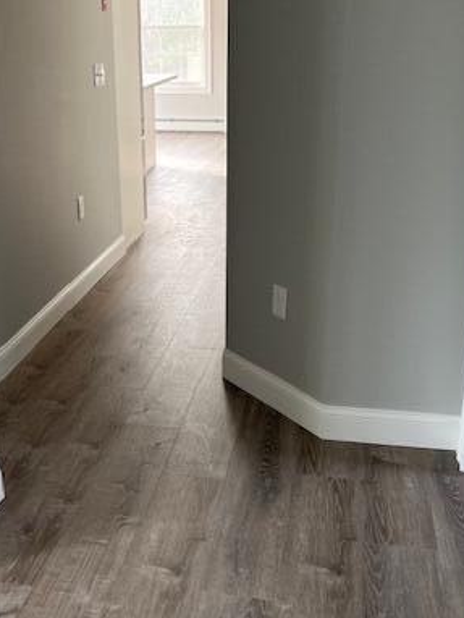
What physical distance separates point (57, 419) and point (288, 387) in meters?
0.87

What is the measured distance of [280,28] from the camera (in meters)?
2.65

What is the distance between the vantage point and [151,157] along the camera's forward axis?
7.56 meters

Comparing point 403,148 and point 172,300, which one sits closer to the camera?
point 403,148

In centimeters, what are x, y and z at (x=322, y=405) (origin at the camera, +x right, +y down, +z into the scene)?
(32, 34, 285)

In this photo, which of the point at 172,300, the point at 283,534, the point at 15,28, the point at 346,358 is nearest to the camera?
the point at 283,534

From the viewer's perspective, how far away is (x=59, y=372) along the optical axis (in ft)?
11.1

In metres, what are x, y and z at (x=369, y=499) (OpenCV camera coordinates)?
(0.43, 0.59, 2.52)

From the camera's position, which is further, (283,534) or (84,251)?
(84,251)

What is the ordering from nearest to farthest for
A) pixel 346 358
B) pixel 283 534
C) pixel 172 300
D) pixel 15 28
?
pixel 283 534 → pixel 346 358 → pixel 15 28 → pixel 172 300

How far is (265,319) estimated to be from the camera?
304 cm

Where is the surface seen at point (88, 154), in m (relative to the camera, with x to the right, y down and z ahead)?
(-0.77, -0.83, 4.27)

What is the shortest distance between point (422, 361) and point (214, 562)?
100cm

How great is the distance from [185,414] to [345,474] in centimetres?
68

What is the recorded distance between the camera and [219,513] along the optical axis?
95.8 inches

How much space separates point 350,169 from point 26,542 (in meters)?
1.50

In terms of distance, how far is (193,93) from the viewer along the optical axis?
10195mm

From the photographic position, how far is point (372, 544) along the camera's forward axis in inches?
90.8

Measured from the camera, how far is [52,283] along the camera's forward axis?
152 inches

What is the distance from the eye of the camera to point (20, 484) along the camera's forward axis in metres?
2.56

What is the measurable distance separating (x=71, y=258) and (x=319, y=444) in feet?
6.12

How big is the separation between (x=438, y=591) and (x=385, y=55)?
154 centimetres

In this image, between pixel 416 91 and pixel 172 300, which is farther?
pixel 172 300
